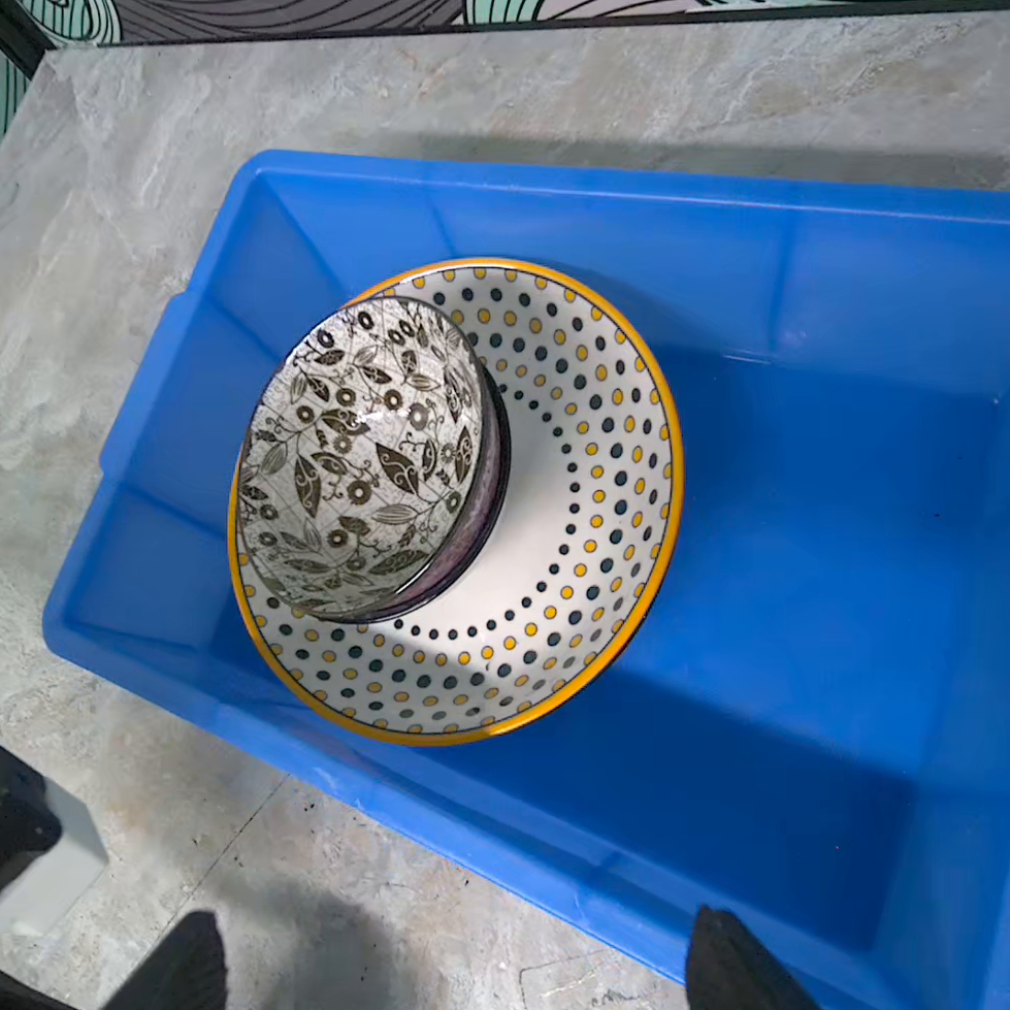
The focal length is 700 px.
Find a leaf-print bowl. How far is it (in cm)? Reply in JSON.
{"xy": [371, 465], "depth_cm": 31.4}
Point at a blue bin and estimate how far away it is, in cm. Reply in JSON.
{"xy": [839, 753], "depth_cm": 27.2}
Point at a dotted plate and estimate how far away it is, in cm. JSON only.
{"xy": [440, 676], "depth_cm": 30.2}
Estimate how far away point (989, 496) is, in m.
0.277
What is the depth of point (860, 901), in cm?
25.8
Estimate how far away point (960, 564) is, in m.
0.275
